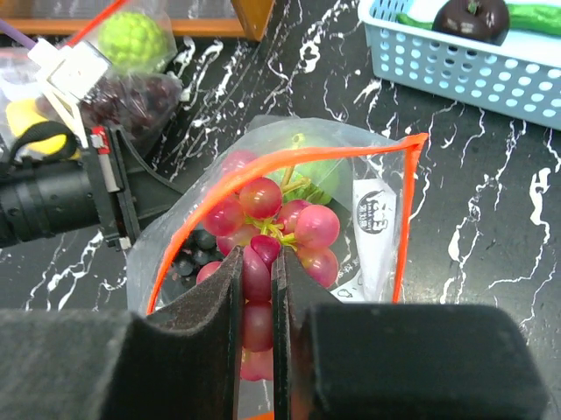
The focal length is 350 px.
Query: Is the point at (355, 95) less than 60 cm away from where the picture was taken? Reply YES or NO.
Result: YES
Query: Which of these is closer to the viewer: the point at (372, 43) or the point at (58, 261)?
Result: the point at (372, 43)
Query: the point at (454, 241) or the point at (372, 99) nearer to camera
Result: the point at (454, 241)
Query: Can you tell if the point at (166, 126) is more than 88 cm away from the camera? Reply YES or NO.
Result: NO
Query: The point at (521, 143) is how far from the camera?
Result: 30.9 cm
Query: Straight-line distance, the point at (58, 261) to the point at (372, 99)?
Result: 40.1 cm
